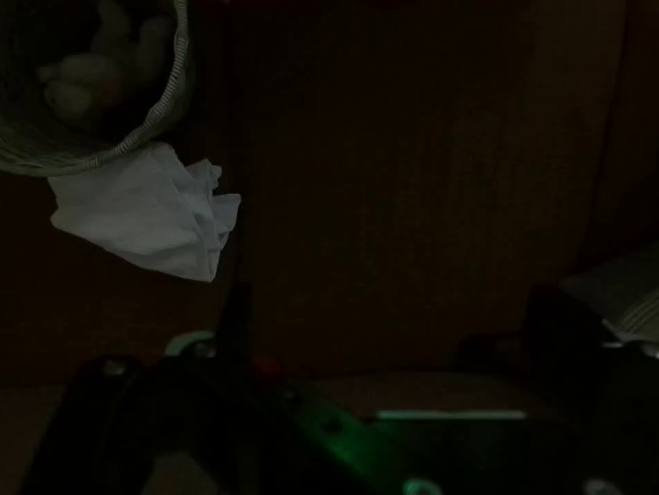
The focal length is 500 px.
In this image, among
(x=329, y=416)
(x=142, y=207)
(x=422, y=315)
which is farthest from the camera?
(x=422, y=315)

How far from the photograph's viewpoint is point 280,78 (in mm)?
718

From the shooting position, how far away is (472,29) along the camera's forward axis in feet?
2.336

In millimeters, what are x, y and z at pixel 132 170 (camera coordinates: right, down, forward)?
(-252, -99, 625)

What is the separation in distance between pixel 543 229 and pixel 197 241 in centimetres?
49.7

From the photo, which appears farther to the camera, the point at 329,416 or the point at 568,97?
the point at 568,97

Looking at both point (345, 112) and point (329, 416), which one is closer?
point (329, 416)

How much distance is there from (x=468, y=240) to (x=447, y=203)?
0.211ft

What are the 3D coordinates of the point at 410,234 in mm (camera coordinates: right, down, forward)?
(119, -19, 757)

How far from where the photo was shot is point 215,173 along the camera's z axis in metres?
0.720

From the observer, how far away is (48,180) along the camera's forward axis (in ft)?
2.222

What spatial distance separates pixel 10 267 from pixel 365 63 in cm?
62.3

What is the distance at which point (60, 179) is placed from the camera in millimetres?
659

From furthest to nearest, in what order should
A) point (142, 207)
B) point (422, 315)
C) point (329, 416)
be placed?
point (422, 315), point (142, 207), point (329, 416)

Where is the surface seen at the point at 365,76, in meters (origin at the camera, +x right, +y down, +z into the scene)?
(0.050, -0.241, 0.719)

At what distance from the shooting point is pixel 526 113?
2.399 ft

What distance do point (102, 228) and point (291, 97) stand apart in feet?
1.048

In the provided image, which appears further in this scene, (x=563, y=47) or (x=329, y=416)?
(x=563, y=47)

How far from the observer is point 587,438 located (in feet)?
0.269

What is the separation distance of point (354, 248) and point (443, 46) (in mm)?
308

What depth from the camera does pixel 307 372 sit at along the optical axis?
0.791 m

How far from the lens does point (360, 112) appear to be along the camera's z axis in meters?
0.727

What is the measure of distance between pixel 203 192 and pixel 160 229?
77 millimetres
